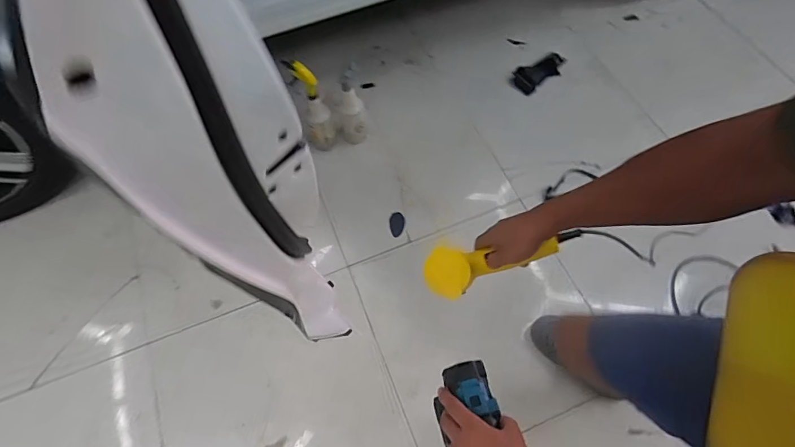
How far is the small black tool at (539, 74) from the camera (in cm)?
159.3
